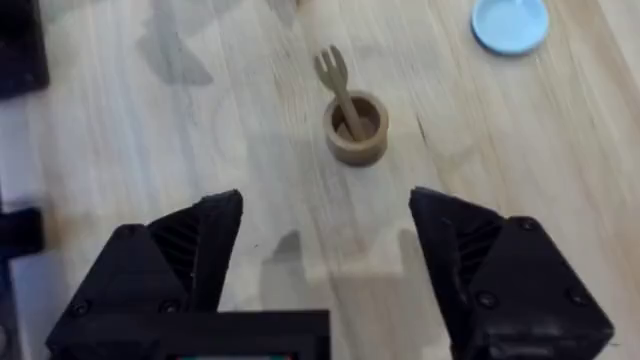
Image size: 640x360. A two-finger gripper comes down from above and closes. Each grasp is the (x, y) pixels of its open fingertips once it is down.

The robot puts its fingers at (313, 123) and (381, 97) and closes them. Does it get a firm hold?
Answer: Yes

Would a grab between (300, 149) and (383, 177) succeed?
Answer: No

